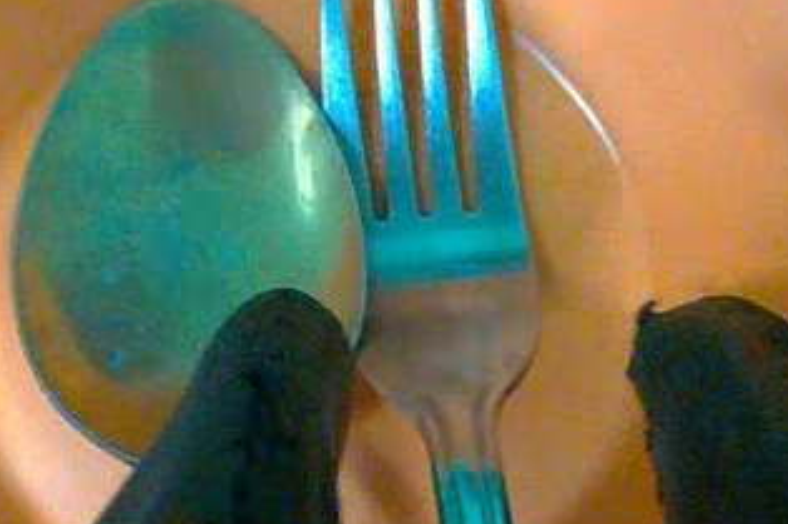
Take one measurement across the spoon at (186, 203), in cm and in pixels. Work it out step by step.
Real size ≈ 4.2 cm
Endpoints: (16, 296), (326, 127)
Size in pixels = √((326 − 16)² + (296 − 127)²) = 353 px
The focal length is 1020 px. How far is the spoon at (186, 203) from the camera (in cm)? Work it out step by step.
Depth = focal length × real size / size in pixels = 1020 × 4.2 / 353 = 12.1 cm
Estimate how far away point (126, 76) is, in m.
0.125
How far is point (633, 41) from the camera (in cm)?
12.5
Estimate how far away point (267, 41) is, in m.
0.127
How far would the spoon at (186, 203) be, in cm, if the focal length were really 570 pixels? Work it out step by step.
Depth = focal length × real size / size in pixels = 570 × 4.2 / 353 = 6.8 cm
